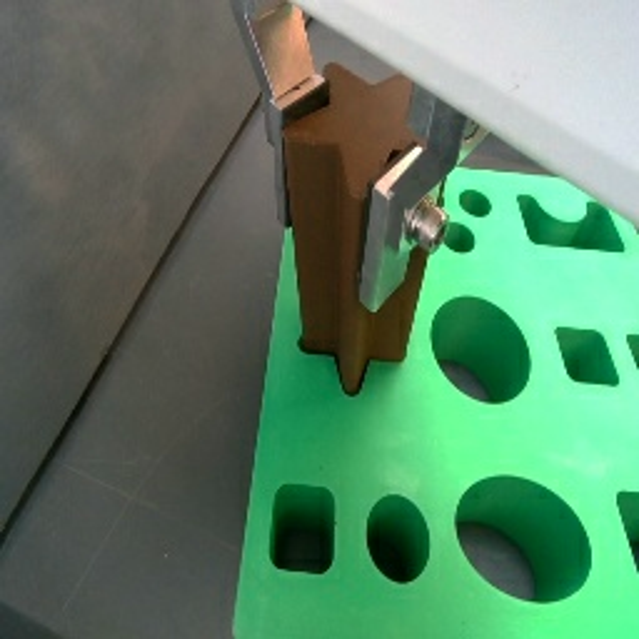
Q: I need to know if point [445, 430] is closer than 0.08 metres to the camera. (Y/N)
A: N
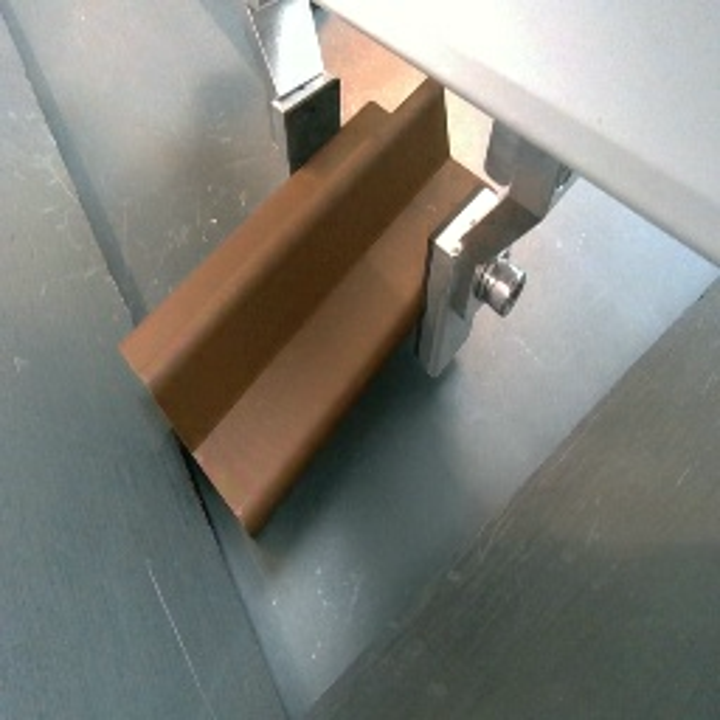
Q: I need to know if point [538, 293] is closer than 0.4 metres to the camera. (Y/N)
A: Y
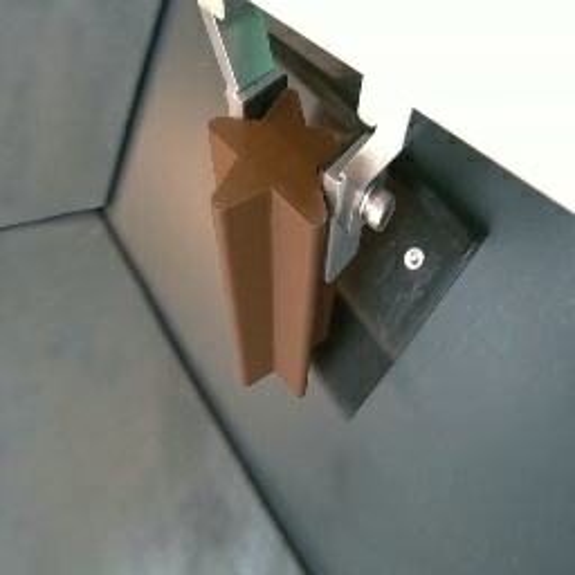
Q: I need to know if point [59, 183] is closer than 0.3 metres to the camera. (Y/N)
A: N
